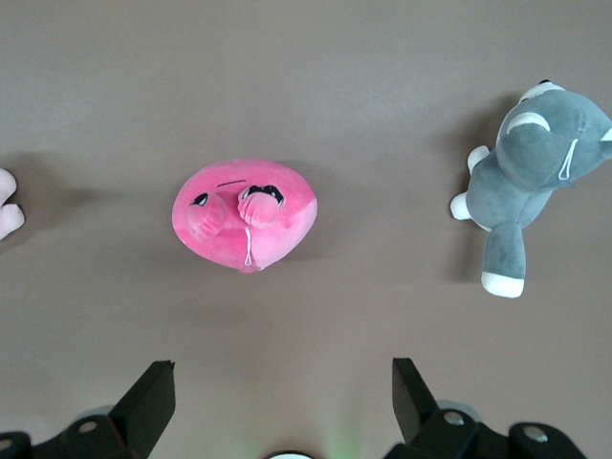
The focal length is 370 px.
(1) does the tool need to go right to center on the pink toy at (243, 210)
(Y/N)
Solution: N.
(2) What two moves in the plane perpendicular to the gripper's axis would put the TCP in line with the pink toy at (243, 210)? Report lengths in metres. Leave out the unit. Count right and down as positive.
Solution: -0.05, -0.05
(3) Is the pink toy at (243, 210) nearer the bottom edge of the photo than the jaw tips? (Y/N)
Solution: N.
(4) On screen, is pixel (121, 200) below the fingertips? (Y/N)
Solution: N.
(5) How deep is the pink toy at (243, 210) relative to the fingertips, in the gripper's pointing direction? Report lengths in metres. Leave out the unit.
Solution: 0.23
